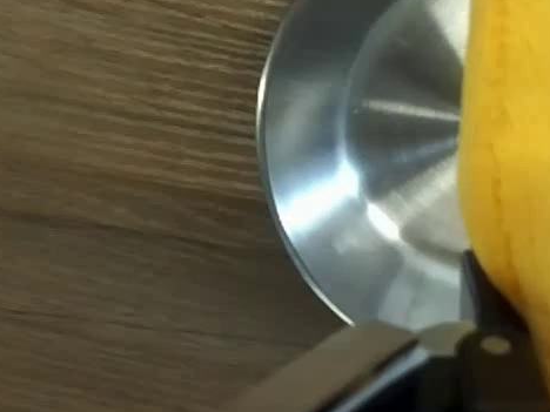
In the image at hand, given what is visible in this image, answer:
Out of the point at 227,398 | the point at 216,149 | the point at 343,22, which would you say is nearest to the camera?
the point at 343,22

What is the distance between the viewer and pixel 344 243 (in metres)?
0.25

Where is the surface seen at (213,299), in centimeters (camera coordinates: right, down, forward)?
(-1.9, 3.1, 28.5)

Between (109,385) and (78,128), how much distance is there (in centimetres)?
8.8

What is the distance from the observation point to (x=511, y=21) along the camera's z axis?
0.15 m

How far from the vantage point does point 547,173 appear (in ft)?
0.47

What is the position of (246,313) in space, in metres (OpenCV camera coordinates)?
(-0.009, 0.035, 0.285)

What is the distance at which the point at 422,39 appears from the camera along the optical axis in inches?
9.39

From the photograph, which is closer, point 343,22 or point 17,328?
point 343,22

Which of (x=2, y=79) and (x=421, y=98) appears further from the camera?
(x=2, y=79)

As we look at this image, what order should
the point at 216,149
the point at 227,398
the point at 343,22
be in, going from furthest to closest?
the point at 227,398 > the point at 216,149 > the point at 343,22

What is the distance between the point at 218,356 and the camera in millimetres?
291

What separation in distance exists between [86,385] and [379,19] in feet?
0.52

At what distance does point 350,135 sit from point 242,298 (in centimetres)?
7.0

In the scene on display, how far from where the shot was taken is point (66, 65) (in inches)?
10.71

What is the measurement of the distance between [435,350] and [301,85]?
12.8cm

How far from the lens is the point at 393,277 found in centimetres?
24.8

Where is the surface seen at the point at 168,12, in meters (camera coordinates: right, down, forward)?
(-0.030, -0.057, 0.261)

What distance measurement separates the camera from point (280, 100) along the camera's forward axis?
0.782 ft

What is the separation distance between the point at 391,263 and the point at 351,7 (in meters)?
0.07

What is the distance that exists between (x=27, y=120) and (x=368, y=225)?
0.367ft

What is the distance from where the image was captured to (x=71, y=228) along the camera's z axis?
288 millimetres

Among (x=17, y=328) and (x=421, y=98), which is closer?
(x=421, y=98)
